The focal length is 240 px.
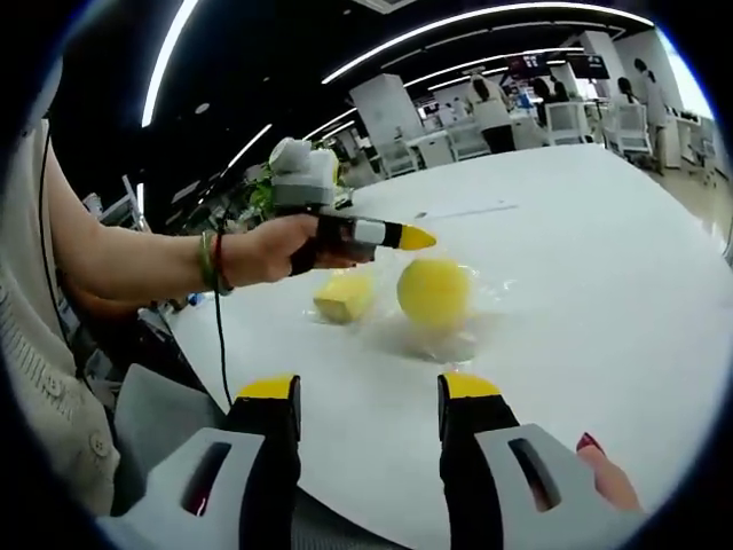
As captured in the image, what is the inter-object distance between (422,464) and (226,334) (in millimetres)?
552

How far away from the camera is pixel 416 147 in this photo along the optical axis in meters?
2.984

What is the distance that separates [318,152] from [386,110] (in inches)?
208.52

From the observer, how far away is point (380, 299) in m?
0.382

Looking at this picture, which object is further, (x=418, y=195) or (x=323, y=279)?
(x=418, y=195)

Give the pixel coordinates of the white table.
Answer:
[596,264]

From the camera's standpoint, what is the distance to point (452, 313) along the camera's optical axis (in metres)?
0.254

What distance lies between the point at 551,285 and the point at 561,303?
0.034 m

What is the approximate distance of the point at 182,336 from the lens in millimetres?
671

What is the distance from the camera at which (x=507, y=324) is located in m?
0.233

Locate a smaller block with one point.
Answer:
(343,298)

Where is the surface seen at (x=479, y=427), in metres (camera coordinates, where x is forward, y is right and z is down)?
(0.062, 0.037, 0.052)

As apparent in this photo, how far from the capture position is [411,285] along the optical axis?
260mm

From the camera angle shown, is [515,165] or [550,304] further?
[515,165]

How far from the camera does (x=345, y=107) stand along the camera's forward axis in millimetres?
4575

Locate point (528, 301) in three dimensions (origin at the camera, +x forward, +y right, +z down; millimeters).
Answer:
(242, 192, 37)

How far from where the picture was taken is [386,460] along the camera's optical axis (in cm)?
16.8

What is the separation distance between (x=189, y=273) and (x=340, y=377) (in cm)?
21.6

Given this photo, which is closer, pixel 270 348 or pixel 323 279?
pixel 270 348
